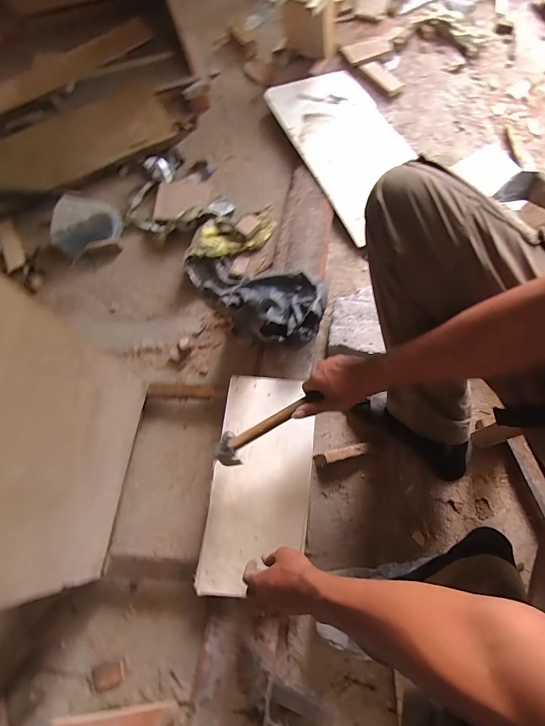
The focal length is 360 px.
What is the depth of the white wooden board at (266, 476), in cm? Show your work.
Edge pixels: (280, 378), (241, 597)
Physical size ≈ 39.3 cm
Size in pixels = √((280 − 241)² + (597 − 378)²) = 222 px
Depth = focal length × physical size / size in pixels = 360 × 39.3 / 222 = 63.7 cm
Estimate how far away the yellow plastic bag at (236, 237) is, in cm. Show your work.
Edge pixels: (190, 243), (275, 228)
Physical size ≈ 20.5 cm
Size in pixels = √((275 − 190)² + (243 − 228)²) = 86 px
Depth = focal length × physical size / size in pixels = 360 × 20.5 / 86 = 85.8 cm
